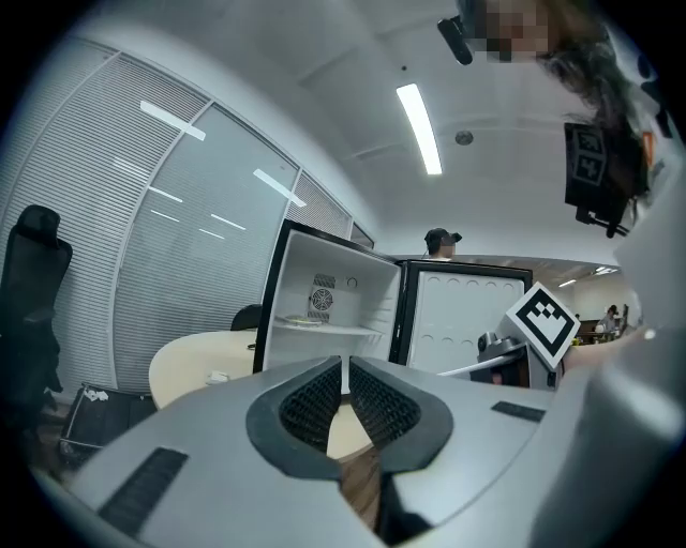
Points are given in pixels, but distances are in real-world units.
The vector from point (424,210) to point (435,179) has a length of 2 feet.
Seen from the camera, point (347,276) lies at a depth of 2 feet.
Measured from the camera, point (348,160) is 7 feet away.
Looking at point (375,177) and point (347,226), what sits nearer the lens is point (347,226).
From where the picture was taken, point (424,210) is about 9 feet away.
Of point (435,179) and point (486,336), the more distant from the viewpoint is point (435,179).
